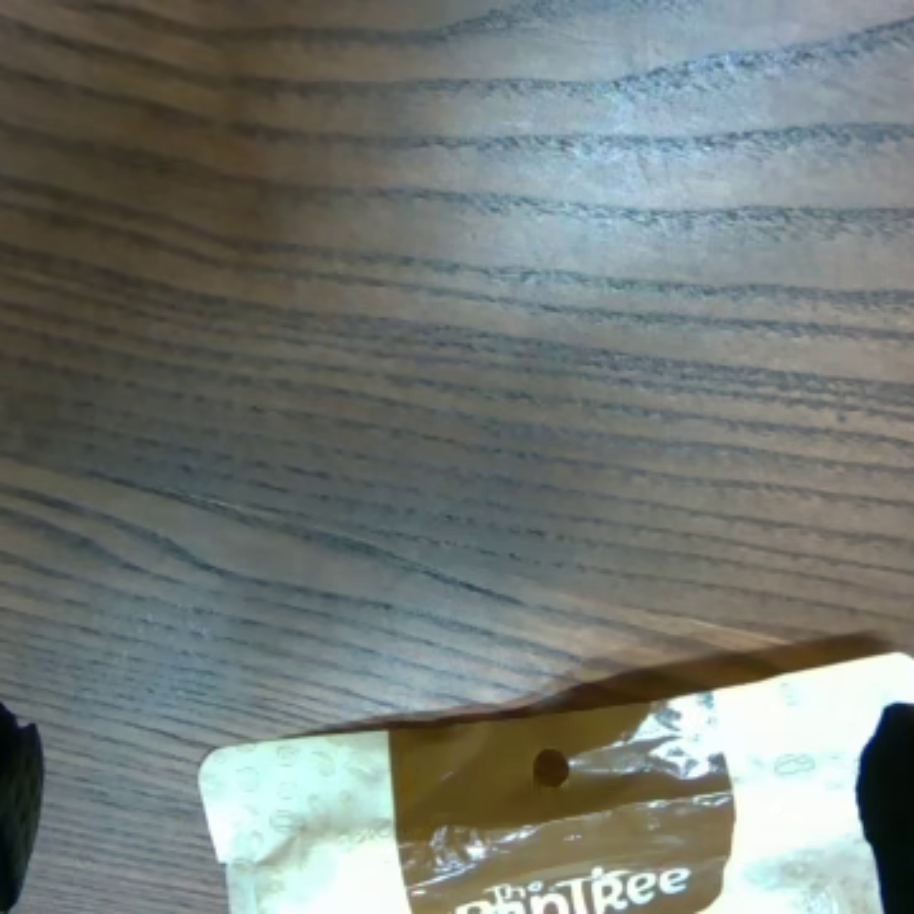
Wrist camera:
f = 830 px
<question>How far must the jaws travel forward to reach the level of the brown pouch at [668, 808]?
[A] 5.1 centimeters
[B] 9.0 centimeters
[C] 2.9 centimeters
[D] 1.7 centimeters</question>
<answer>A</answer>
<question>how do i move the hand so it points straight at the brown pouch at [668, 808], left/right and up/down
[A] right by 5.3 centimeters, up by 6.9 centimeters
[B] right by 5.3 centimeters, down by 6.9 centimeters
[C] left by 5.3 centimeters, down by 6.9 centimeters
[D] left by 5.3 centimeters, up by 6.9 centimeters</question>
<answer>B</answer>
